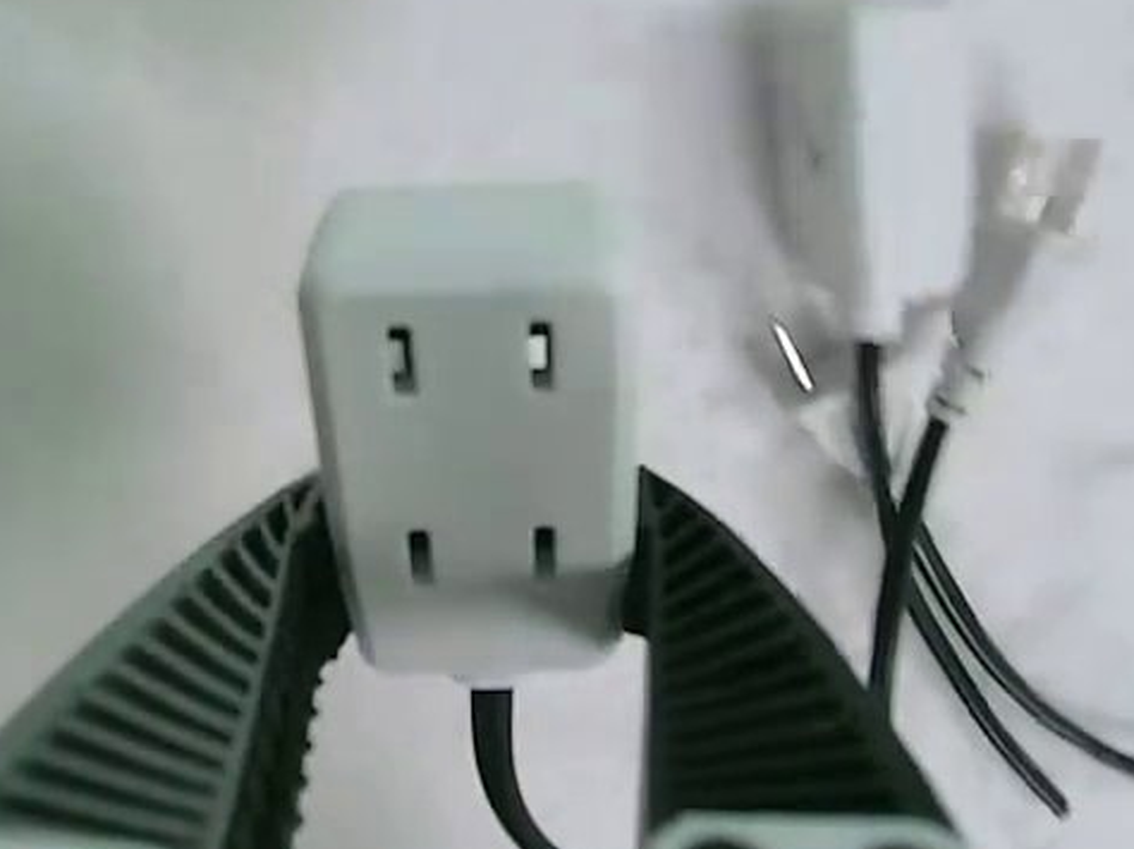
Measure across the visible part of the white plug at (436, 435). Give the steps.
True size ~ 3.0 cm
Edges: (321, 450), (632, 410)
Size in the image = sqrt((632 - 321)**2 + (450 - 410)**2) = 314 px
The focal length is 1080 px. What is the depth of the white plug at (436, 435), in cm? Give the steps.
Distance = focal length * true size / size in the image = 1080 * 3.0 / 314 = 10.3 cm
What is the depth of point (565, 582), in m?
0.109
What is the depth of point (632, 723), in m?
0.232
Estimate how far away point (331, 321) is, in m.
0.095
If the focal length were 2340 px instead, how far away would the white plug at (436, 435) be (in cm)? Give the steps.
Distance = focal length * true size / size in the image = 2340 * 3.0 / 314 = 22.4 cm
